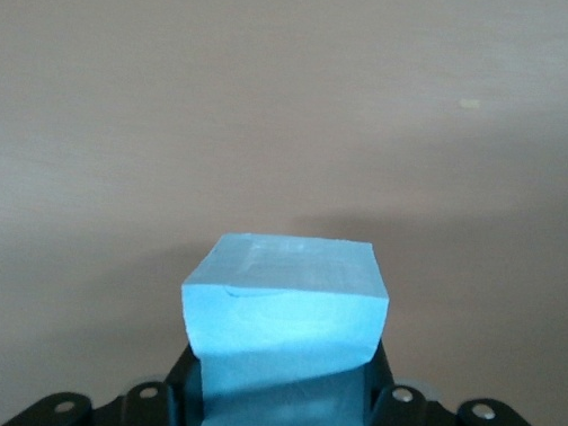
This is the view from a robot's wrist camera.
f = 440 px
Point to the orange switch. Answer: no orange switch visible
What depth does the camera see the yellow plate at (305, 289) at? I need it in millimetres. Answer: no yellow plate in this image
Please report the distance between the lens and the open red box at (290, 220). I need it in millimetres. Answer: not found
